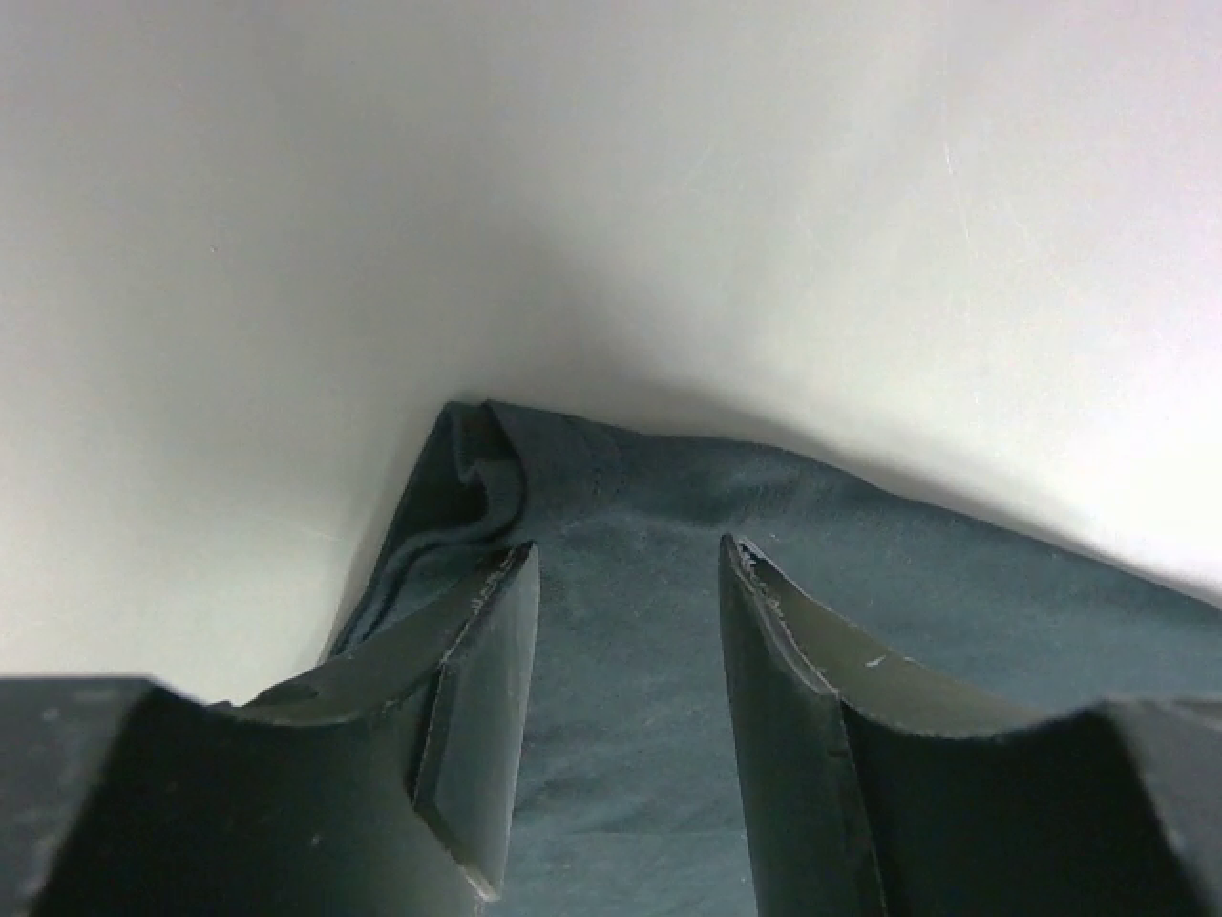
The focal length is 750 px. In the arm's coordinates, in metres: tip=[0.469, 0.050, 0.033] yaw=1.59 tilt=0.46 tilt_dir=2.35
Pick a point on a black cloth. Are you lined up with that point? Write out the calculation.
Black cloth: at (631, 810)
Spot straight below the gripper: (615, 536)
Offset right in the picture ≈ 0.005 m
Offset up in the picture ≈ -0.109 m
Picture right, in the arm's axes = (cos(yaw), sin(yaw)) = (cos(1.59), sin(1.59)) = (-0.019, 1.000)
Picture up, in the arm's axes = (-sin(yaw), cos(yaw)) = (-1.000, -0.019)
Move = offset right × picture right + offset up × picture up = 0.005 × (-0.019, 1.000) + (-0.109) × (-1.000, -0.019) = (0.109, 0.007) m
Goal = tip + move = (0.469, 0.050) + (0.109, 0.007) = (0.578, 0.057) m
Distance to move = √(0.109² + 0.007²) = 0.109 m
Lined up (within 0.02 m)? 0.109 ≥ 0.02, so no
